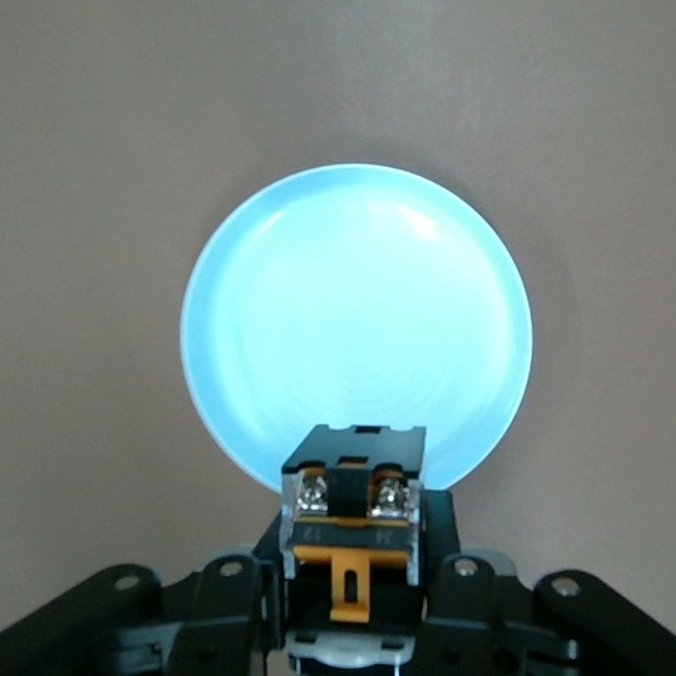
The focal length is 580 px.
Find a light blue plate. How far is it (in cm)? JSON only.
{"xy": [355, 297], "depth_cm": 31.8}
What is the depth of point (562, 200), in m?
0.314
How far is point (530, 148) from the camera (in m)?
0.311
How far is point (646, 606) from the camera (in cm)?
34.1
